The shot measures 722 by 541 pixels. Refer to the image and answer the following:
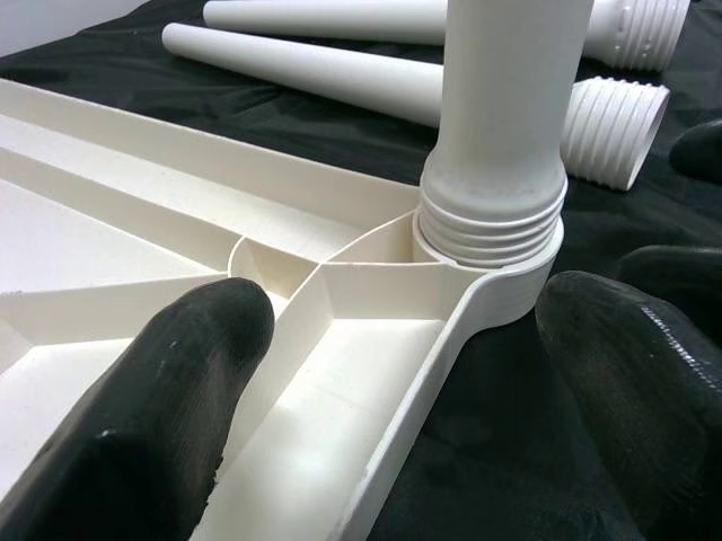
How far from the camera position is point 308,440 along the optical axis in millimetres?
144

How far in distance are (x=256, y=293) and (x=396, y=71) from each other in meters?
0.216

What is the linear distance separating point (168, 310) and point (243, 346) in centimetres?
1.5

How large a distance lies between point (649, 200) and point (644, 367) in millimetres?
190

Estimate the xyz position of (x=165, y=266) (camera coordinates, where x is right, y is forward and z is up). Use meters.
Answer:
(-0.092, 0.210, 0.001)

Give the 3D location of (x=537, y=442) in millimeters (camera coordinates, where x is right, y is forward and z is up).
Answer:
(55, 143, -55)

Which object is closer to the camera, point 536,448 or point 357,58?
point 536,448

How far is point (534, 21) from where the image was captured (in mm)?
110

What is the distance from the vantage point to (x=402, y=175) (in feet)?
0.842

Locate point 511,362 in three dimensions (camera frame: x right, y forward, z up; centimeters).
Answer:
(5.3, 16.4, -3.4)

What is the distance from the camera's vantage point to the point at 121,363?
6.4 centimetres

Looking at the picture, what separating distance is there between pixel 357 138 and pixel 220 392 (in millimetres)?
235

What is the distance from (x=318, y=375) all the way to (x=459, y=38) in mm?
115

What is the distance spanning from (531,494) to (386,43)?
34.9 centimetres

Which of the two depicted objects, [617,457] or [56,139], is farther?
[56,139]

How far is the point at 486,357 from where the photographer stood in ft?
0.549

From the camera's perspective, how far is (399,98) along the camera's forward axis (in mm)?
266

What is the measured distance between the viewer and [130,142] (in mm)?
278

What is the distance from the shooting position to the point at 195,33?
368 mm

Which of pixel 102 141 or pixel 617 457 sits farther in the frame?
pixel 102 141

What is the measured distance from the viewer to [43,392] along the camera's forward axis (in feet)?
0.553

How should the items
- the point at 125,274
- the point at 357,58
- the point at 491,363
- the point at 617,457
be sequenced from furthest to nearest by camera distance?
the point at 357,58, the point at 125,274, the point at 491,363, the point at 617,457

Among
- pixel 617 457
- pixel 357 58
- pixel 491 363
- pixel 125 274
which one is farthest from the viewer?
pixel 357 58
